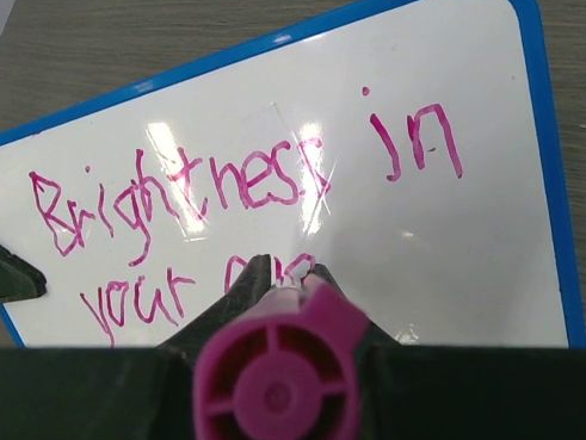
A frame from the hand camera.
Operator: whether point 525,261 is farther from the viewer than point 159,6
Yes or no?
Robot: no
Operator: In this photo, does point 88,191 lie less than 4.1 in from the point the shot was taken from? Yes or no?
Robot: no
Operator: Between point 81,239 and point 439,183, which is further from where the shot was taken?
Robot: Point 81,239.
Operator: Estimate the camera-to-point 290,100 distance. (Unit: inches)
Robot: I'd say 6.6 in.
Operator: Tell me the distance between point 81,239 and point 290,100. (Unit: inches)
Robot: ~5.2 in
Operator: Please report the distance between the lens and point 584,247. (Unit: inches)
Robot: The camera is 8.8 in from point 584,247.
